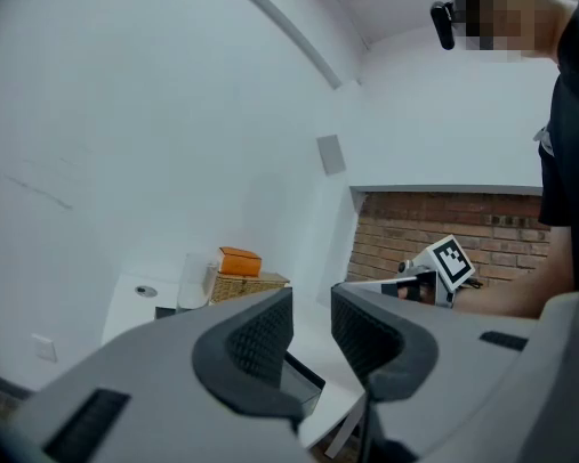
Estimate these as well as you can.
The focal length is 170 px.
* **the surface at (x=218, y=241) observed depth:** 26 in
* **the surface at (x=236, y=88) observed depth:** 22 in
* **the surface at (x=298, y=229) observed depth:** 35 in
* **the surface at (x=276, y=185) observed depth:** 31 in
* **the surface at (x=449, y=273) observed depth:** 6 in
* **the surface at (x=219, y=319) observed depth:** 3 in
